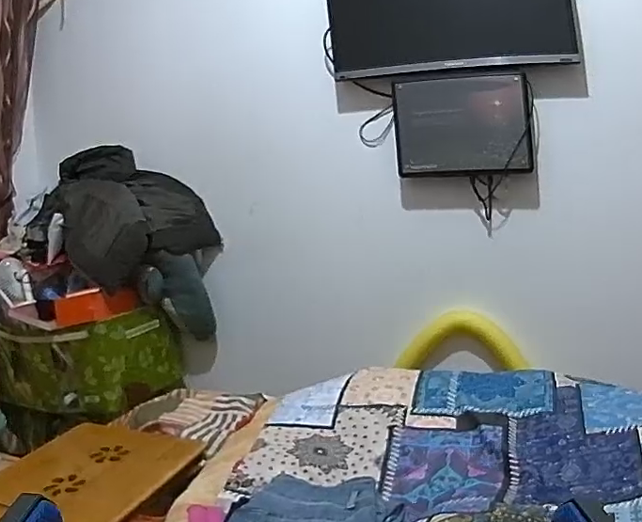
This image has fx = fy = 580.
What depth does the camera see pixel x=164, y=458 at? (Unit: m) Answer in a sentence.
The range from the camera to pixel x=164, y=458 is 1.00 metres.
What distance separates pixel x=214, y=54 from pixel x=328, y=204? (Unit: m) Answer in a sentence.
Pixel x=214, y=54 and pixel x=328, y=204 are 0.67 metres apart.
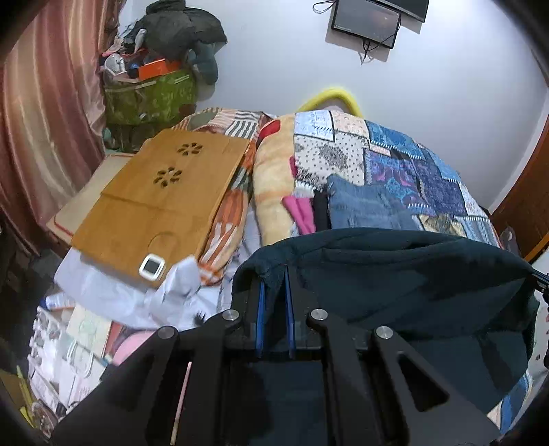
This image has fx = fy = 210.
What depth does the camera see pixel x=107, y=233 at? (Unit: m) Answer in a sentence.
The range from the camera to pixel x=107, y=233 is 0.35 metres.
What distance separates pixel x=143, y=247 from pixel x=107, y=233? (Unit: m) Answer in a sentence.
Pixel x=143, y=247 and pixel x=107, y=233 are 0.11 metres apart.
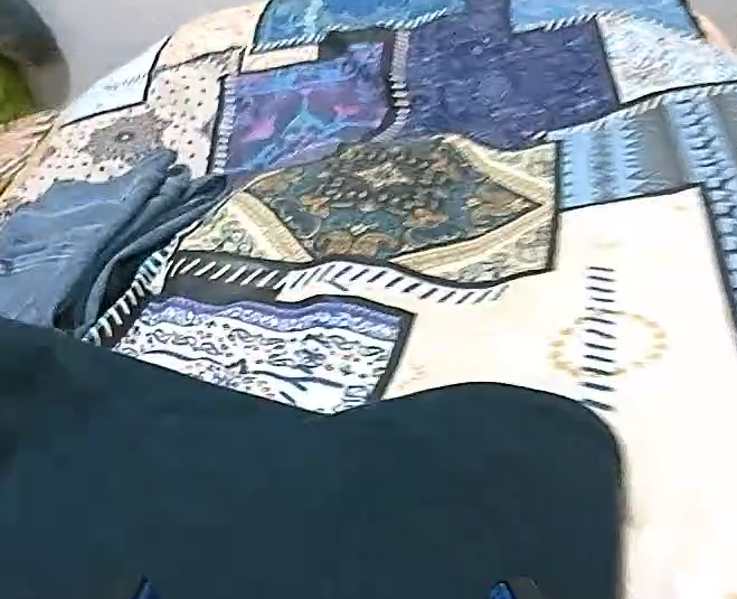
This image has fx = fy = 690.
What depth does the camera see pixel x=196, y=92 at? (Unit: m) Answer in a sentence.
The range from the camera to pixel x=196, y=92 is 0.75 metres.
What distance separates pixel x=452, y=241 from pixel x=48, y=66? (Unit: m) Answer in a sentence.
Pixel x=452, y=241 and pixel x=48, y=66 are 1.69 metres apart.
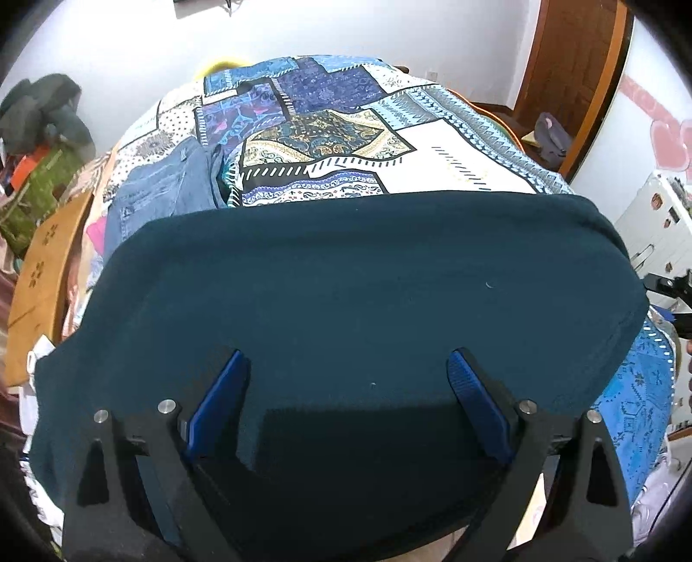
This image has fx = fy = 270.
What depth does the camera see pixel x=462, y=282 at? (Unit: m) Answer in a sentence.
The range from the camera to pixel x=462, y=282 is 0.16 metres.
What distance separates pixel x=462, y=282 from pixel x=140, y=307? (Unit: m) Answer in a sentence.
Pixel x=462, y=282 and pixel x=140, y=307 are 0.22 metres apart.
